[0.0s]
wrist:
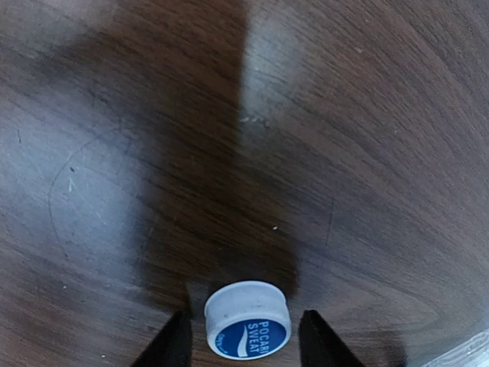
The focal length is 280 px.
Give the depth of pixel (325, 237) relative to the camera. approx. 3.6 in
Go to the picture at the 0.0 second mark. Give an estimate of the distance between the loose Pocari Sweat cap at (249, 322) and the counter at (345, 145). approx. 2.4 in
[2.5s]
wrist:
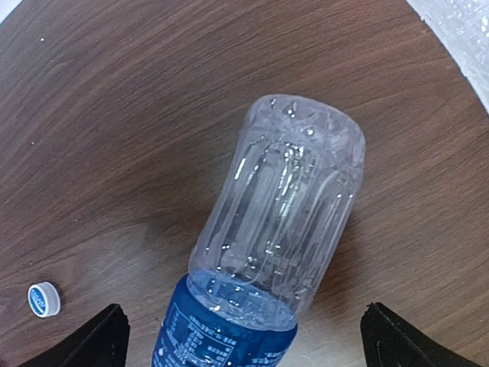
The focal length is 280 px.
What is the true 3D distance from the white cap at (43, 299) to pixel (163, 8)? approx. 10.5 in
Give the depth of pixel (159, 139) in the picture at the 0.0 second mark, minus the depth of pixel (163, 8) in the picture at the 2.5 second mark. -5.3 in
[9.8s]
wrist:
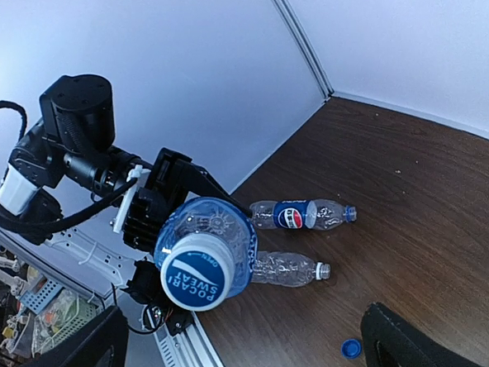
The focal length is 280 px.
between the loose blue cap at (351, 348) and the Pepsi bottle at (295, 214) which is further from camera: the Pepsi bottle
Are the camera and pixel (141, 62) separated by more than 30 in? no
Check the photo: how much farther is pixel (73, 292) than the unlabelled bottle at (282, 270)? approx. 9.0 in
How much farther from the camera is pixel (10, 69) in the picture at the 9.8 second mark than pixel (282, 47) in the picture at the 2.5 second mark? 10.4 in
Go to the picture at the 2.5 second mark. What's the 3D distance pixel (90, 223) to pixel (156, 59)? approx. 5.4 in
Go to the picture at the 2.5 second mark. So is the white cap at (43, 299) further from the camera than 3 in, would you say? yes
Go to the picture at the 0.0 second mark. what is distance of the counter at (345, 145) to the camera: approx. 3.0 in
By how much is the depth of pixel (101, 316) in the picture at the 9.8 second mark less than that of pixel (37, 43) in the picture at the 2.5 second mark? 6.3 in
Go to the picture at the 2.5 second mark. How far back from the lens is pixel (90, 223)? approx. 7.5 in
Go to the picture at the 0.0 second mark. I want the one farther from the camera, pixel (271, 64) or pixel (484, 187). pixel (484, 187)
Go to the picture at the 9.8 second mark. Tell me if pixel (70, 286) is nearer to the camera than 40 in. yes
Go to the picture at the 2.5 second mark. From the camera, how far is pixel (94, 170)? approx. 7.7 in
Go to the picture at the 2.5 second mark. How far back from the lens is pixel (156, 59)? approx. 7.7 in
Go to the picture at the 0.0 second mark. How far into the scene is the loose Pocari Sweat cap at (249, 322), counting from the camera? approx. 3.2 in
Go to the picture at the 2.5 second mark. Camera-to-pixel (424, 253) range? approx. 5.7 in
